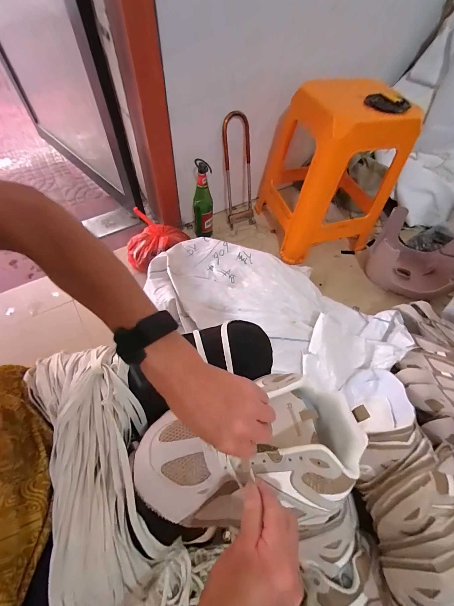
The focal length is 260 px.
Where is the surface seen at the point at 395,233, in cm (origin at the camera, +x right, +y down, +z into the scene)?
(64.2, -26.3, 97.9)

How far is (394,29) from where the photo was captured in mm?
969

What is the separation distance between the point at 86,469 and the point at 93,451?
18mm

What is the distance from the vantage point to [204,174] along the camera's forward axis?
0.805m

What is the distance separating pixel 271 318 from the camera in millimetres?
736

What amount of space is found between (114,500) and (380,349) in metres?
0.743

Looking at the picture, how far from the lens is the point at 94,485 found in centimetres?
28.8

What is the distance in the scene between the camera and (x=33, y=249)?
203 millimetres

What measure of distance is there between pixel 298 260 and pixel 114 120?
747mm

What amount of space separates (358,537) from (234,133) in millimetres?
1109

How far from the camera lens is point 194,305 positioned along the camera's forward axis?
0.715 metres

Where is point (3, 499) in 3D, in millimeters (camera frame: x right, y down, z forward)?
(-209, 183, 241)

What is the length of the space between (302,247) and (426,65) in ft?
3.110

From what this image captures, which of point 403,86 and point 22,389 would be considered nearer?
point 22,389

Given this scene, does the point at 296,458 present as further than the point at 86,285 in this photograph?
Yes

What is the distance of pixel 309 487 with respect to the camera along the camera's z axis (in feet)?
0.907

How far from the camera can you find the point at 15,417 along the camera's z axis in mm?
306

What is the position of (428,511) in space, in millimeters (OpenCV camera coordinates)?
(317, 329, 406)

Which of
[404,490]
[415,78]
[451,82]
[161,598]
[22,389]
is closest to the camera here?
[22,389]

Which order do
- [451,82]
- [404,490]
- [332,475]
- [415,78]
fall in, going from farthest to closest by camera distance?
[415,78]
[451,82]
[404,490]
[332,475]

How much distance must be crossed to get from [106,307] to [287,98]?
3.592 ft

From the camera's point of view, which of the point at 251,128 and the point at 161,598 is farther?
the point at 251,128

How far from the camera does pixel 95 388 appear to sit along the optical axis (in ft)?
1.088
